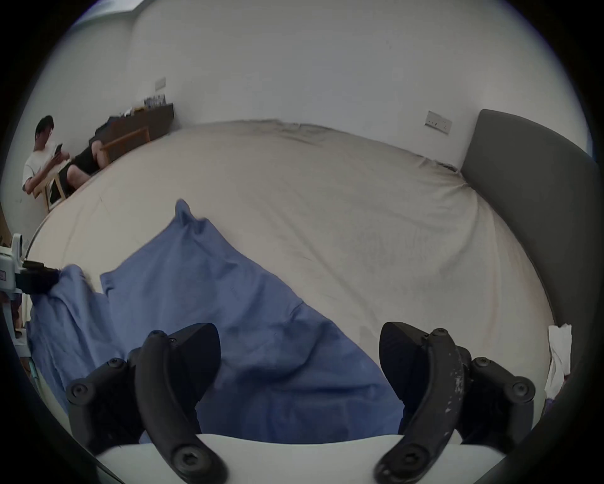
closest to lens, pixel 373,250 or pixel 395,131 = Pixel 373,250.
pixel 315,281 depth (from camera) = 18.2 cm.
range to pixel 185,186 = 30.5 cm.
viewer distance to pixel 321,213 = 27.1 cm.
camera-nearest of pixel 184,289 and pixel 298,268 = Pixel 184,289.
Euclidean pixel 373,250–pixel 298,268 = 10.5 cm.
